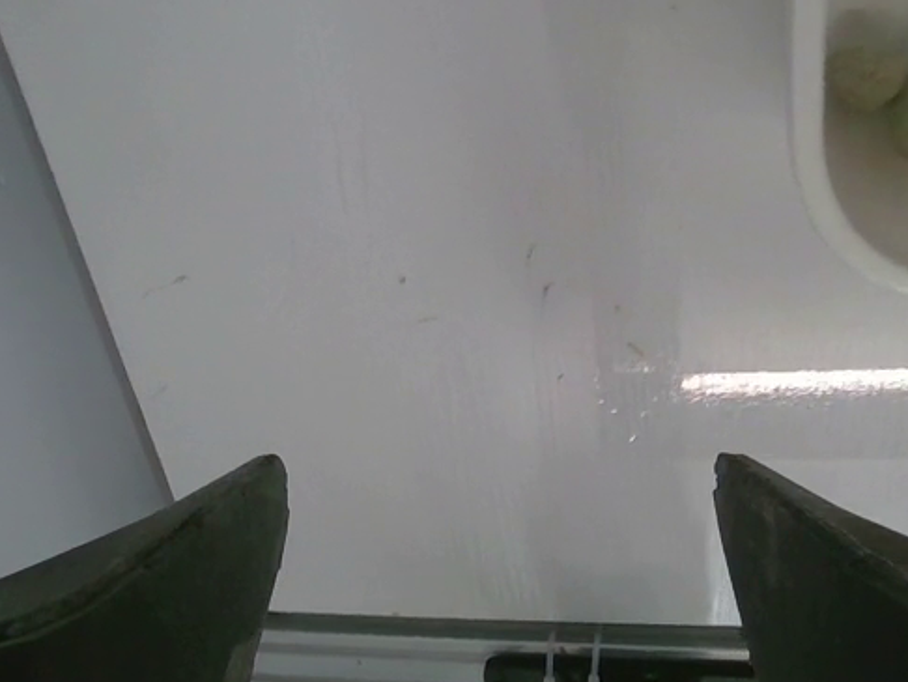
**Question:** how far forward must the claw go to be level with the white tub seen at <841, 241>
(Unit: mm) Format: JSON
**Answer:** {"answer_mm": 94}

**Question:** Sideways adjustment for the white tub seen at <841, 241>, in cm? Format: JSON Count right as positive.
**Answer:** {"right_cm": 10.5}

